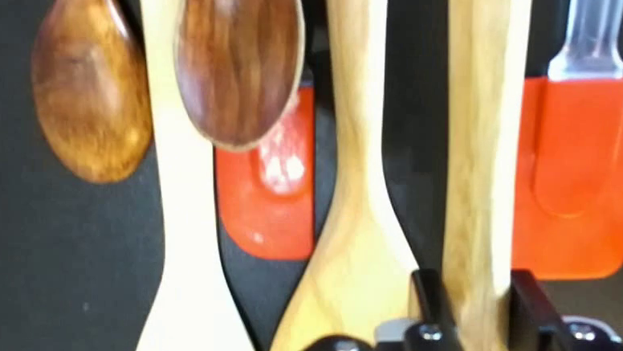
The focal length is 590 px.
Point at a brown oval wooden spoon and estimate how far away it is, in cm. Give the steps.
Pixel: (241, 25)
Edge pixels: (176, 58), (303, 58)
Apparent span = 303 - 176 = 127 px
Real span ≈ 4.2 cm
Depth = focal length · real span / apparent span = 590 · 4.2 / 127 = 19.5 cm
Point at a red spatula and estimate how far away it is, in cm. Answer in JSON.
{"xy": [590, 108], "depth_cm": 21.9}
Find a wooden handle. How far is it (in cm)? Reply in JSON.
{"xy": [486, 204], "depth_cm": 15.3}
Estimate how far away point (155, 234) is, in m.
0.242
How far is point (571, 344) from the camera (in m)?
0.124
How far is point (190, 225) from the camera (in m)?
0.237
